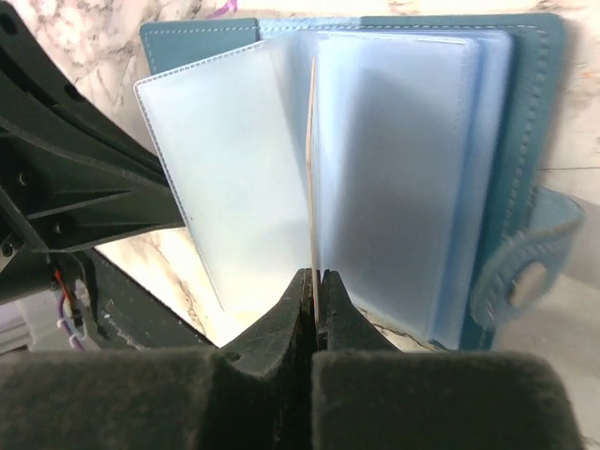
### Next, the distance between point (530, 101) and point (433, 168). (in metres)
Roughly 0.031 m

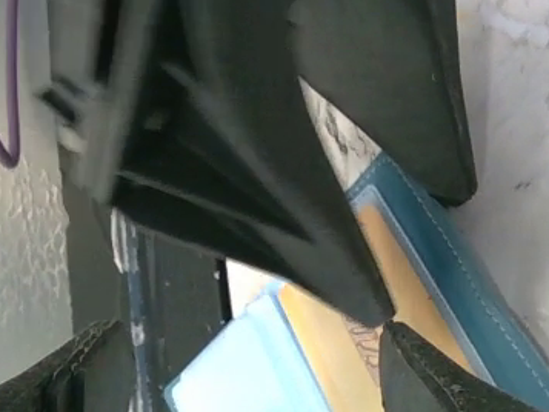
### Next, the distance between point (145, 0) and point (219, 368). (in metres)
Roughly 0.185 m

